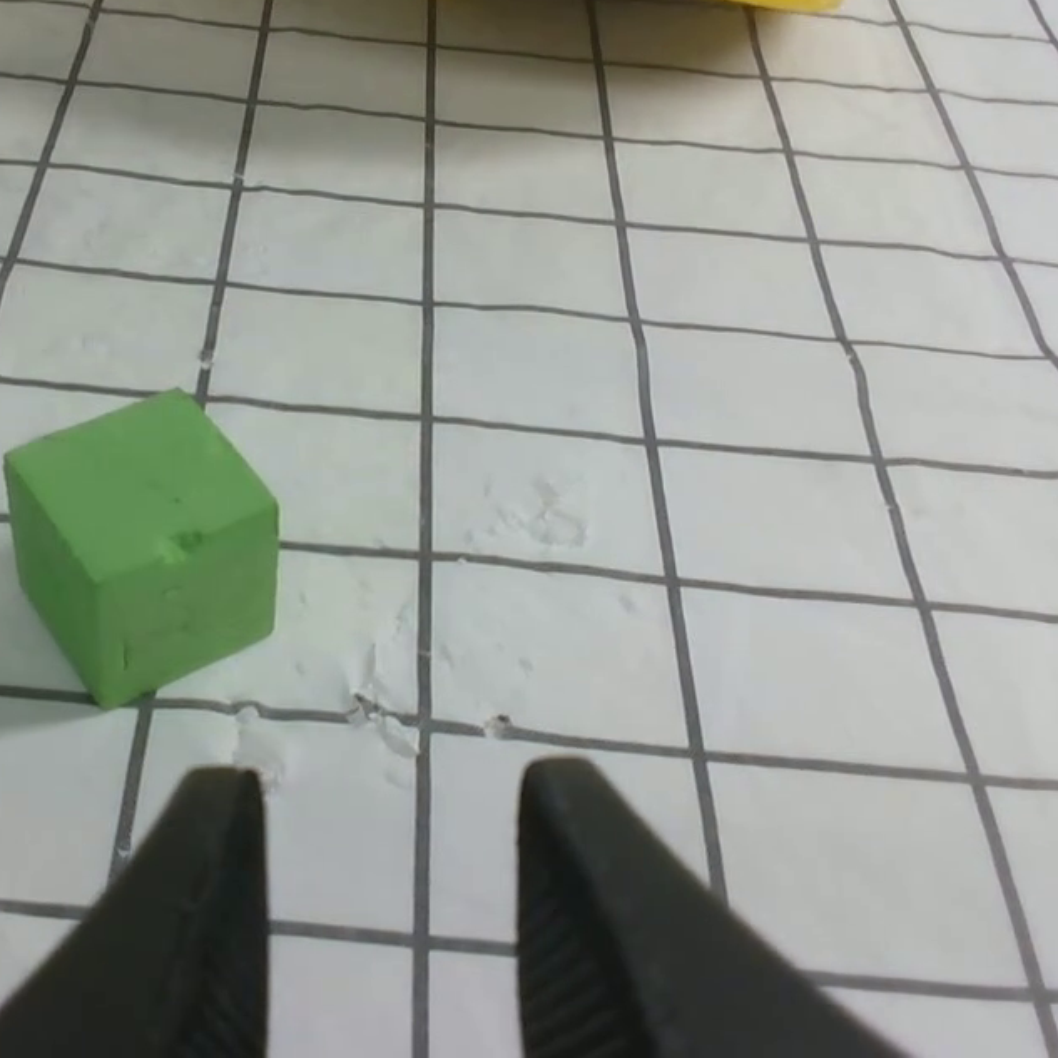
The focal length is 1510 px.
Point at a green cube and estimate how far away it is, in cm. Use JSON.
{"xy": [141, 544], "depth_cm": 23.8}
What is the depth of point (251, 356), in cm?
32.7
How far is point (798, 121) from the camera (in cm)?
41.4
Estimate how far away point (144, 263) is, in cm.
34.9
